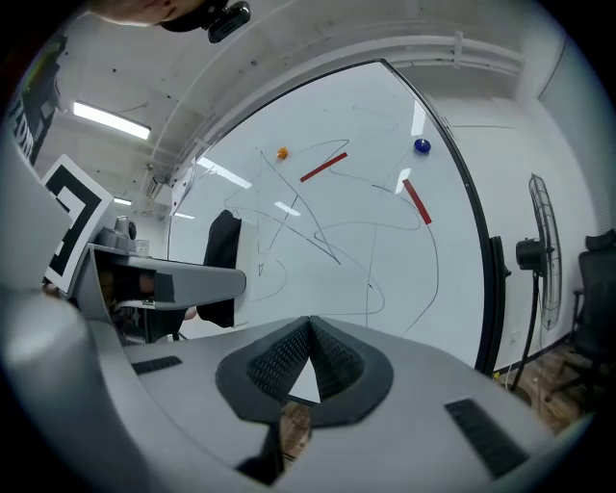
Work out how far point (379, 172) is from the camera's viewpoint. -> 22.2 cm
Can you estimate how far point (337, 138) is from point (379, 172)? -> 12.5 cm
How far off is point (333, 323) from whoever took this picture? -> 9.3 cm
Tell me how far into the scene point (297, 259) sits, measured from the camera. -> 27.3 cm
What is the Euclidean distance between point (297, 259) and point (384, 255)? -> 15.2 cm
